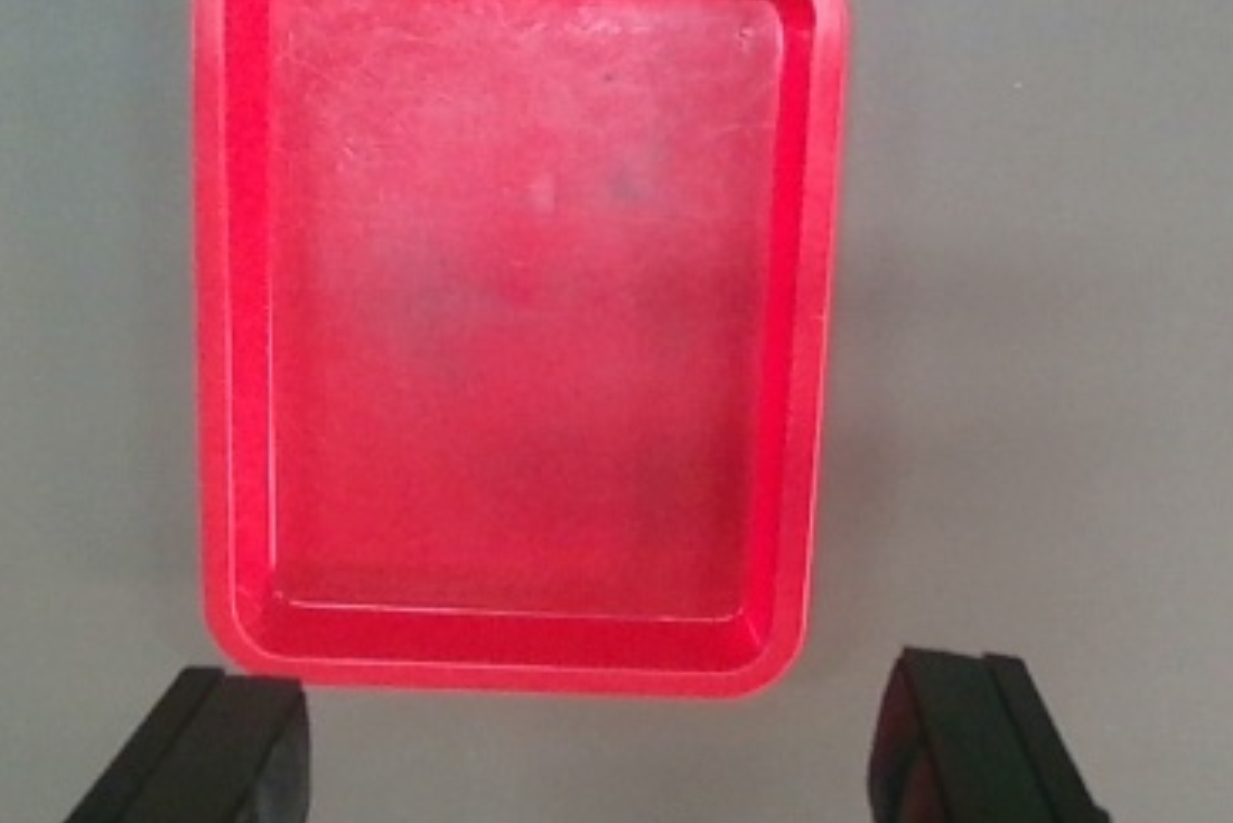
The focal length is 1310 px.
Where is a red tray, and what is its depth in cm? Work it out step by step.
Location: (522, 159)
Endpoints: (198, 292), (823, 314)
Span in pixels = √((823 - 198)² + (314 - 292)²) = 625 px
Physical span ≈ 26.3 cm
Distance from the camera = focal length × physical span / span in pixels = 1310 × 26.3 / 625 = 55.1 cm
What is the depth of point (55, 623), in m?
0.597
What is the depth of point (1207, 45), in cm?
56.2
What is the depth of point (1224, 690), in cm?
61.8
